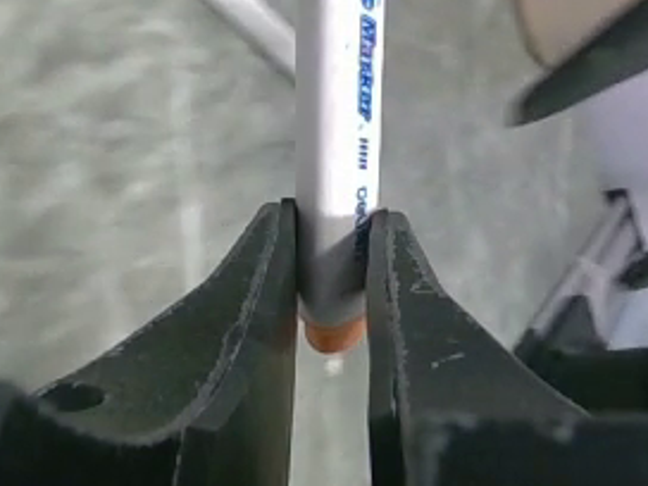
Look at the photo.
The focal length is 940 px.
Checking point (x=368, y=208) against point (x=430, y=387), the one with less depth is point (x=430, y=387).
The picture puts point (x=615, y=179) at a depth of seven hundred eighty-five millimetres.
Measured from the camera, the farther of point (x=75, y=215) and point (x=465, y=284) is point (x=465, y=284).
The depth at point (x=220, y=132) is three hundred forty-four millimetres.
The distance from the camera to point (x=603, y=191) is seven hundred eighty-nine millimetres.
